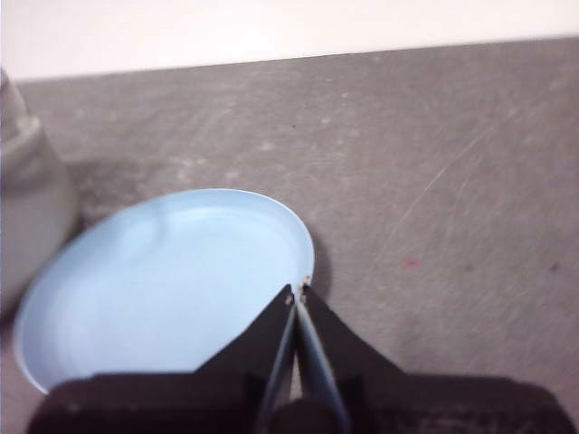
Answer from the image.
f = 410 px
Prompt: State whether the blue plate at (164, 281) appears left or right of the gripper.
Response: Easy: left.

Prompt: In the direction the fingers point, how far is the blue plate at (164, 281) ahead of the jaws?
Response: I'd say 0.155 m.

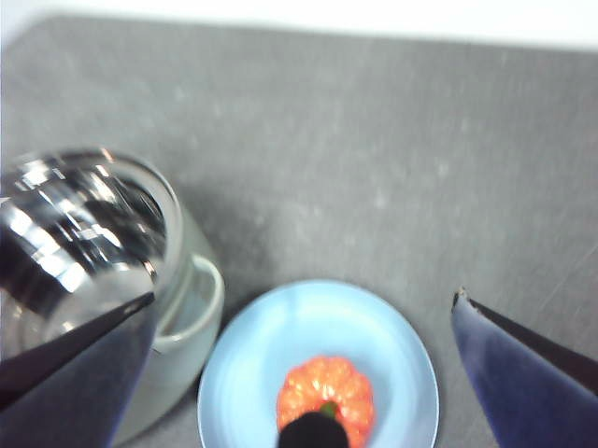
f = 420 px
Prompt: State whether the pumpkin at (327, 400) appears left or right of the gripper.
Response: Easy: right.

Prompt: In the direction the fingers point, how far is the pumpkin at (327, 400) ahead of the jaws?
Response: I'd say 0.130 m.

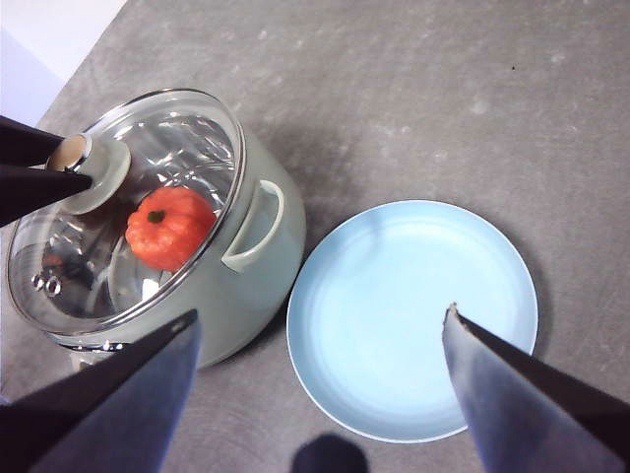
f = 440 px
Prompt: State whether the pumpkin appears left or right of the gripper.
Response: Easy: left.

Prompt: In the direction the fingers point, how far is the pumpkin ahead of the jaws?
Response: I'd say 0.247 m.

